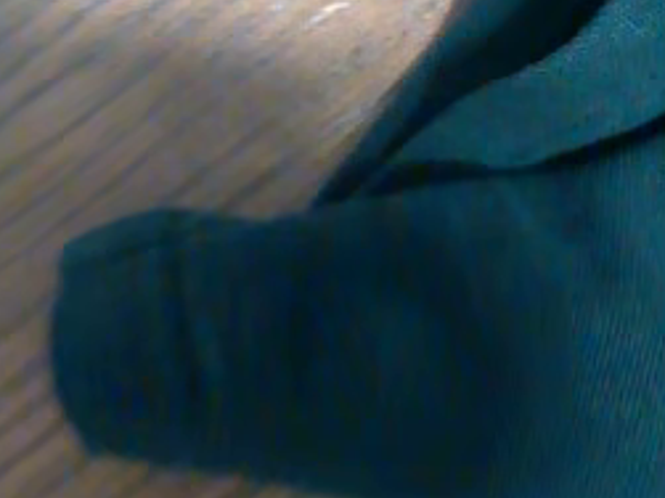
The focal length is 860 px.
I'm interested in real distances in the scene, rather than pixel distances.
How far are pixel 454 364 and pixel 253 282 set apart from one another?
0.035m

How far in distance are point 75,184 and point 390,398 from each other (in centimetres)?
6.2

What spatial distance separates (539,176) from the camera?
14.6 centimetres

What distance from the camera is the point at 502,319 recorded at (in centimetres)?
14.0

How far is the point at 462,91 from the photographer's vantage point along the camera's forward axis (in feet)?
0.481

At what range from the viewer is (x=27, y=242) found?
14.0 cm

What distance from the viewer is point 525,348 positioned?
0.139 m

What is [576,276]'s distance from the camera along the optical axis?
0.465 ft

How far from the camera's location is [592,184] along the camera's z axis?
146 mm

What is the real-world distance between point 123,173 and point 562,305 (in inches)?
2.97

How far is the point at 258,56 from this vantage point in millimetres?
147

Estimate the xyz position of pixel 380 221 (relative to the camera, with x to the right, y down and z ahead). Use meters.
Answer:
(0.008, -0.005, 0.142)

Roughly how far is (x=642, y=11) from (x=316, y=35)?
0.186ft

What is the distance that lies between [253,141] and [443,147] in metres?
0.032

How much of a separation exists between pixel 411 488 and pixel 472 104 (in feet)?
0.209

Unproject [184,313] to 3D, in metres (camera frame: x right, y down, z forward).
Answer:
(-0.023, 0.010, 0.136)

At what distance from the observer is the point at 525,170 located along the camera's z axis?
0.147 m

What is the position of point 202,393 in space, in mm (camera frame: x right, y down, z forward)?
(-20, 22, 136)
